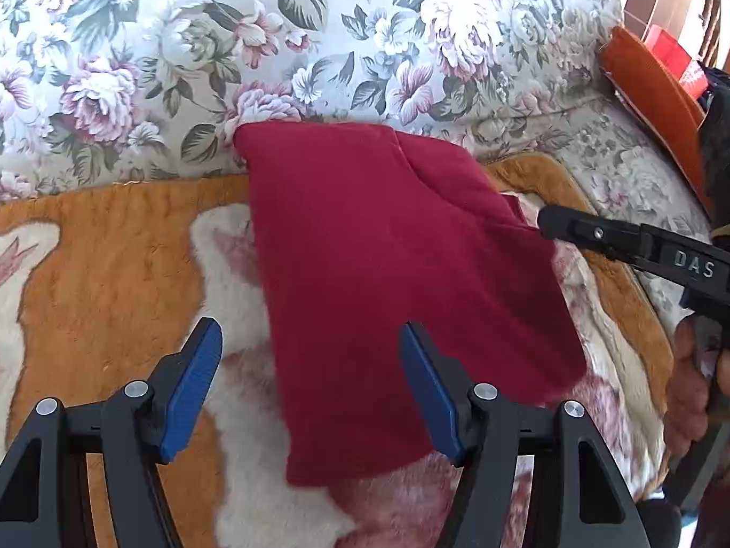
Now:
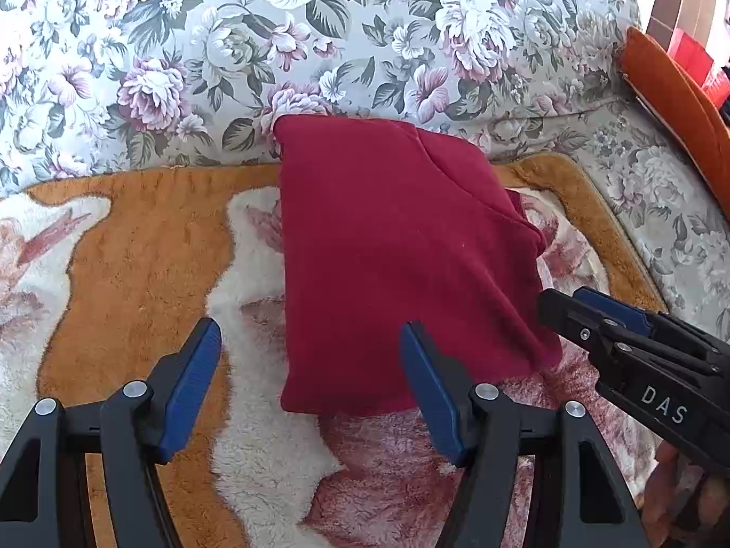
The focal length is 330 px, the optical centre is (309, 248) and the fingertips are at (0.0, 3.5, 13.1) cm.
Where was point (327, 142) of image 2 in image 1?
[300, 149]
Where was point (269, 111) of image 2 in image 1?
[234, 115]
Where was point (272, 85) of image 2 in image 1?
[238, 85]
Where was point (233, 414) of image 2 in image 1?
[232, 486]
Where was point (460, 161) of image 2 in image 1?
[445, 164]
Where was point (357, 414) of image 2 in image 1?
[366, 469]
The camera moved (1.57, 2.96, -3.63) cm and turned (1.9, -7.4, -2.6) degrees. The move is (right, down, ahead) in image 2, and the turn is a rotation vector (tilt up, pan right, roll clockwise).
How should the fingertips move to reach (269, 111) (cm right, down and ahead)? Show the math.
Match in image 1: (234, 115)
Lens distortion: small
With the camera's turn undone = (234, 115) rotated by (-1.9, 7.4, 2.6) degrees = (284, 128)
Disparity in y = 128 − 111 = 17 px
Pixels from centre = 128 − 248 = -120 px
Depth = (focal length × move down − pixels from centre × move ahead) ÷ disparity = (330 × 2.96 − (-120) × (-3.63)) ÷ 17 = (976.8 − 435.6) ÷ 17 = 541.2 ÷ 17 = 31.8 cm
Right of the camera ≈ -4.1 cm
Down from the camera ≈ -14.1 cm
From the fingertips = (right, down, depth) − fingertips = (-4.1, -14.1, 31.8) − (0.0, 3.5, 13.1) = (-4.1, -17.6, 18.7) cm
Between the fingers? no
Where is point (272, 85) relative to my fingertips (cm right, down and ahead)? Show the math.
Match in image 1: (238, 85)
Lens distortion: too large to triangulate
Estimated depth ≈ 30.4 cm
Right of the camera ≈ -3.7 cm
Down from the camera ≈ -16.4 cm
From the fingertips = (right, down, depth) − fingertips = (-3.7, -16.4, 30.4) − (0.0, 3.5, 13.1) = (-3.7, -19.9, 17.3) cm
Between the fingers? no
